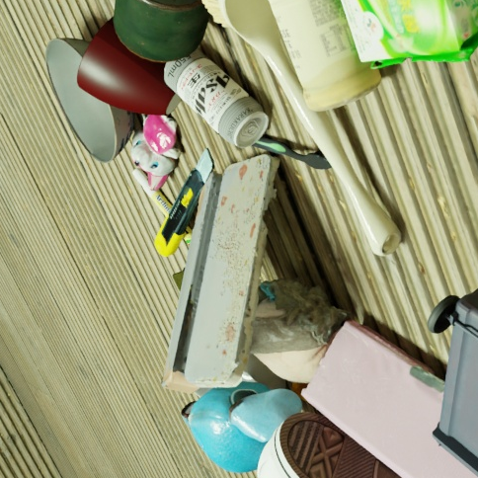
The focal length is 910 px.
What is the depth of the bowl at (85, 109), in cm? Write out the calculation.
Edge pixels: (50, 41), (120, 150)
Physical span ≈ 14.4 cm
Apparent span = √((120 − 50)² + (150 − 41)²) = 130 px
Distance from the camera = focal length × physical span ÷ apparent span = 910 × 14.4 ÷ 130 = 100.8 cm
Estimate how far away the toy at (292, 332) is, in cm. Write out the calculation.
Edge pixels: (297, 280), (298, 383)
Physical span ≈ 10.3 cm
Apparent span = √((298 − 297)² + (383 − 280)²) = 103 px
Distance from the camera = focal length × physical span ÷ apparent span = 910 × 10.3 ÷ 103 = 91.0 cm
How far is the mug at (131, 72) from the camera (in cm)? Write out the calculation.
Edge pixels: (87, 46), (167, 113)
Physical span ≈ 10.1 cm
Apparent span = √((167 − 87)² + (113 − 46)²) = 104 px
Distance from the camera = focal length × physical span ÷ apparent span = 910 × 10.1 ÷ 104 = 88.4 cm
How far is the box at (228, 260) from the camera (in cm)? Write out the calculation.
Edge pixels: (247, 158), (204, 389)
Physical span ≈ 22.1 cm
Apparent span = √((247 − 204)² + (389 − 158)²) = 235 px
Distance from the camera = focal length × physical span ÷ apparent span = 910 × 22.1 ÷ 235 = 85.6 cm
